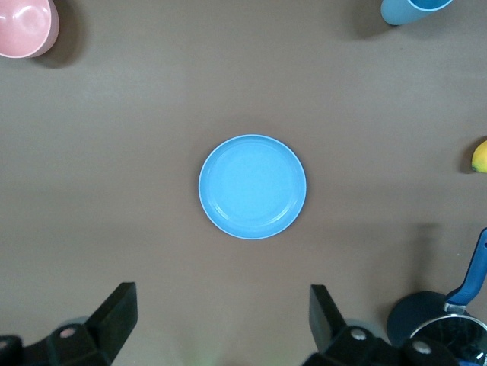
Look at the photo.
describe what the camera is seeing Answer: A top-down view of a greyish surface with tableware, a blue-handled pan and something yellow around the edges, plus black gripper fingers at the bottom.
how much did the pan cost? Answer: Can't tell its price from a photo.
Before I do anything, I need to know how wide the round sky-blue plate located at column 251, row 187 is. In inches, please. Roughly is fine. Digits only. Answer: 8
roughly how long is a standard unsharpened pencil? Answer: About 19 cm.
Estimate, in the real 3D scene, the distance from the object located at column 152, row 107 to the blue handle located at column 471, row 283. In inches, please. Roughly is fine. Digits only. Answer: 25
